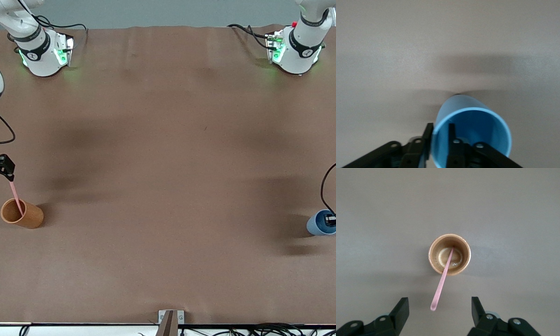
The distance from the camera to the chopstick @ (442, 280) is 227 mm.
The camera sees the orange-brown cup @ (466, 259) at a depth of 264 mm.
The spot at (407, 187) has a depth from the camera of 401 mm.
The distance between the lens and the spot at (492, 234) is 380 mm.
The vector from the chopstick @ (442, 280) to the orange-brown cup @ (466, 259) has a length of 66 mm.
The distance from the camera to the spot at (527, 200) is 384 mm.
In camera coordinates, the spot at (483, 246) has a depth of 378 mm.
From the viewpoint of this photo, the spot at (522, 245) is 374 mm away.
